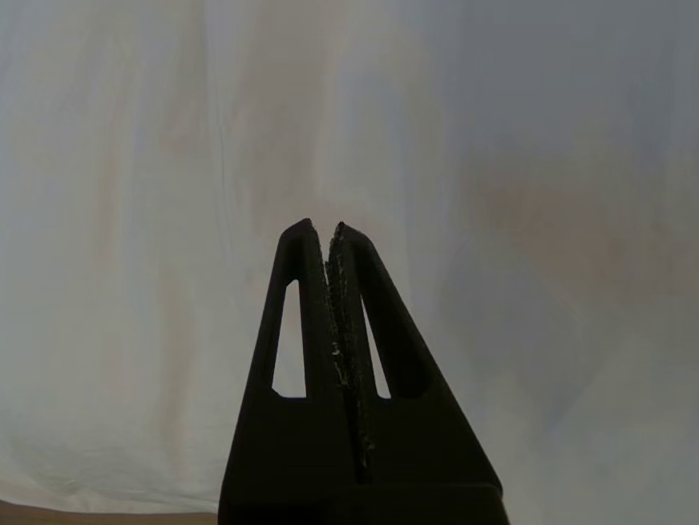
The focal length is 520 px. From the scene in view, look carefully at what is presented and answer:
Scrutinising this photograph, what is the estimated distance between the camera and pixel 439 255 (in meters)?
0.165

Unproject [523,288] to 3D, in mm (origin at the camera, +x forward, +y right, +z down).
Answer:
(160, 51, 8)

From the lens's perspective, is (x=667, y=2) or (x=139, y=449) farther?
(x=139, y=449)

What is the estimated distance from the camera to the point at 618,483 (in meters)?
0.170

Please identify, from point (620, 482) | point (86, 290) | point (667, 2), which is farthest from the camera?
point (86, 290)

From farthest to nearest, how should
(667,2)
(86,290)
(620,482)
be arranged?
(86,290), (620,482), (667,2)

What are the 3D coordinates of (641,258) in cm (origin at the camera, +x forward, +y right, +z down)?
(14.7, 7.7, -0.1)

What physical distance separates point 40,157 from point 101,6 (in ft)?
0.231

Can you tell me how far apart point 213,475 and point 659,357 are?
0.176 m

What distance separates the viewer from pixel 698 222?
141 mm

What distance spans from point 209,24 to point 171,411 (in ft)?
0.508

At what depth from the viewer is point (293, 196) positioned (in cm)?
17.6

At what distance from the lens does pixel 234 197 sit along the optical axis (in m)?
0.184

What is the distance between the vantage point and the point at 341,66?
0.160 m

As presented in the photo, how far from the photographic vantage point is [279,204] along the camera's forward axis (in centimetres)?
17.9

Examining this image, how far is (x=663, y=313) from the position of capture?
0.490 feet

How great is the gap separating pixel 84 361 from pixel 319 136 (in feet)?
0.500

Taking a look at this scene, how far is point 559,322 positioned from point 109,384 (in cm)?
18.5

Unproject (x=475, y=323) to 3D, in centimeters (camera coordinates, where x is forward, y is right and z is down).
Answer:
(16.7, 3.9, 1.9)

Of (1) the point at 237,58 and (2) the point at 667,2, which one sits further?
(1) the point at 237,58

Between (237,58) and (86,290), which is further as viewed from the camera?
(86,290)

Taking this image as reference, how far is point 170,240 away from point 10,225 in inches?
3.69

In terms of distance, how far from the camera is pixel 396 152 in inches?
6.35
